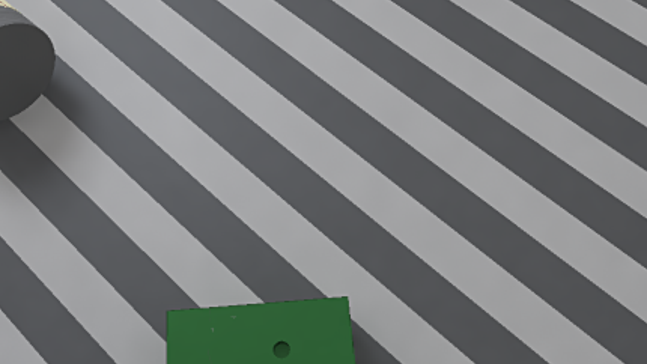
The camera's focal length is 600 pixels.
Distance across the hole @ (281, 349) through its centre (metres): 0.006
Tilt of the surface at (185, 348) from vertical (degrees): 90
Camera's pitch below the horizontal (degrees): 66
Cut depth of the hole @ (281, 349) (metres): 0.005
